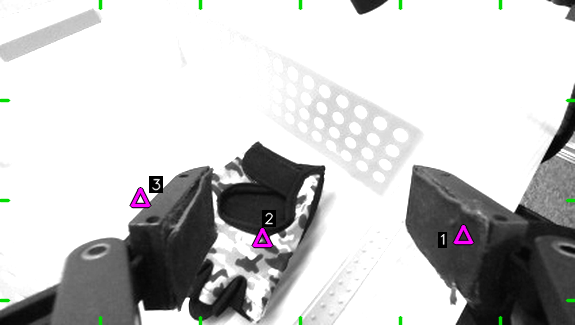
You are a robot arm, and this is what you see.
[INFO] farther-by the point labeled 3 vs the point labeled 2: 4.7 cm
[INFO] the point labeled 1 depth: 7.1 cm
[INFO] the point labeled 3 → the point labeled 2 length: 11.4 cm
